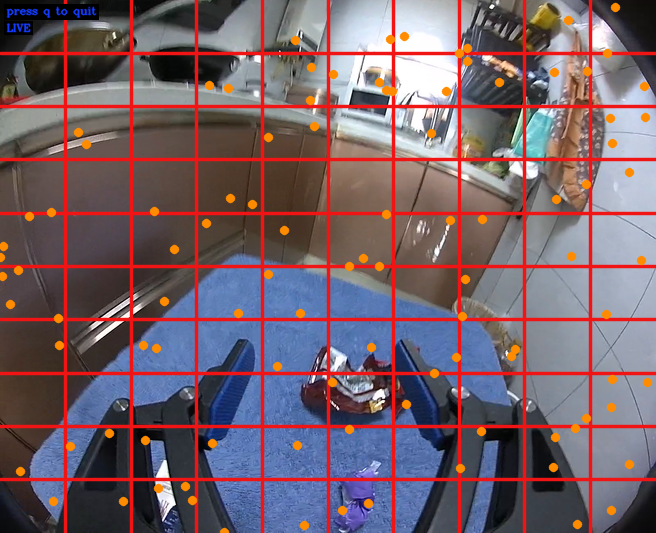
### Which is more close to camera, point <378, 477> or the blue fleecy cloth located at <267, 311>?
point <378, 477>

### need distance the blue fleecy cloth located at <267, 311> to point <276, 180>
51.9 cm

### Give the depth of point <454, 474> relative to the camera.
4.1 cm

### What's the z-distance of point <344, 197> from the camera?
115.8 cm

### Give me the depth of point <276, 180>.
76.0 cm

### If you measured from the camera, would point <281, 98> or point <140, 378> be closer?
point <140, 378>

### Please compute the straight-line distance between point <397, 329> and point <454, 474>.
39.8 cm

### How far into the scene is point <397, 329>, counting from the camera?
42.4 cm

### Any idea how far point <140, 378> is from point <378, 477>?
30.3 cm

